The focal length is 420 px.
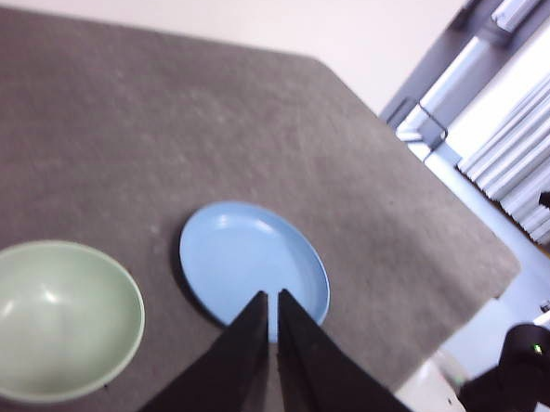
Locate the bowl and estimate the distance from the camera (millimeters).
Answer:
(54,317), 380 millimeters

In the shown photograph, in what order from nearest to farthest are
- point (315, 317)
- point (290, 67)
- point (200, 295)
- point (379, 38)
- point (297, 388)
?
point (297, 388)
point (200, 295)
point (315, 317)
point (290, 67)
point (379, 38)

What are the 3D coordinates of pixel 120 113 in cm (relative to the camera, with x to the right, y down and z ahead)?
(-22.9, -13.7, 62.3)

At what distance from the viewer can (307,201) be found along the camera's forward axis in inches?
27.68

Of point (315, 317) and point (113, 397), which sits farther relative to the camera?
point (315, 317)

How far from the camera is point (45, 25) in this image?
26.90 inches

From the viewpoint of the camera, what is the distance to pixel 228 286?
0.492 metres

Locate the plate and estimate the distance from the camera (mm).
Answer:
[253,262], 538 mm

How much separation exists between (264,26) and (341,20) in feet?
0.887

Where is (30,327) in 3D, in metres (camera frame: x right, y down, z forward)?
(-0.211, 0.105, 0.366)

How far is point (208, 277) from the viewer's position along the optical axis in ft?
1.590

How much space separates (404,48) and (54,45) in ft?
3.852

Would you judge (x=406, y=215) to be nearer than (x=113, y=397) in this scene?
No

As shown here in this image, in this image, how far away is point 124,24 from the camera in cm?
81.7

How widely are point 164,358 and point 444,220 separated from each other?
69.2 centimetres

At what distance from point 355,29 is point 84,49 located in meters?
0.821

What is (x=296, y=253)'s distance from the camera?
0.578 meters

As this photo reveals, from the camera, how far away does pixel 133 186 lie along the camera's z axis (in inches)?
21.07

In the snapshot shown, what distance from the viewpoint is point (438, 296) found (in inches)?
27.37
